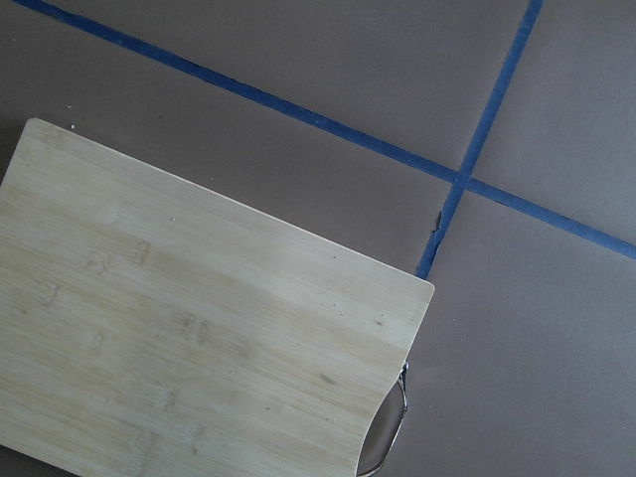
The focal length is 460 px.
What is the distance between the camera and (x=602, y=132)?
1.232ft

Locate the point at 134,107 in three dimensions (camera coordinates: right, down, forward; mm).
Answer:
(-146, -102, 363)

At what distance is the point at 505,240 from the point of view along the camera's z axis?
14.74 inches

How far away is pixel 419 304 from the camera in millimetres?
363

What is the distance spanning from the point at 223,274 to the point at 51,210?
13.9 cm

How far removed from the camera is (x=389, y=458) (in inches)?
14.69

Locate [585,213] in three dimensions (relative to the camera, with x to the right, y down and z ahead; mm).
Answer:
(219, -20, 376)

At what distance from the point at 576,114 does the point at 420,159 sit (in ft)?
0.439

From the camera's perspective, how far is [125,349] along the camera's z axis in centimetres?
35.4

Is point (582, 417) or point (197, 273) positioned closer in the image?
point (197, 273)

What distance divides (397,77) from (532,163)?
0.130 metres

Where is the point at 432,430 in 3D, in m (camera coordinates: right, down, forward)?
(0.093, 0.158, 0.374)

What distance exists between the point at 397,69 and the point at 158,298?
0.859 feet

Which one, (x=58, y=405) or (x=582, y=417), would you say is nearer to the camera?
(x=58, y=405)

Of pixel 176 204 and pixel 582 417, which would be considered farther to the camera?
pixel 582 417

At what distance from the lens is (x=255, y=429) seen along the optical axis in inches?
14.11

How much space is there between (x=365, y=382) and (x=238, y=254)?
0.141m

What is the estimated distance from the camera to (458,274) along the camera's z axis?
374mm

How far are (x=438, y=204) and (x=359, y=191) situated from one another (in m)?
0.065

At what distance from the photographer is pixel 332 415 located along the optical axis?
360 mm

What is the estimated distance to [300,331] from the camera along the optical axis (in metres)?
0.358
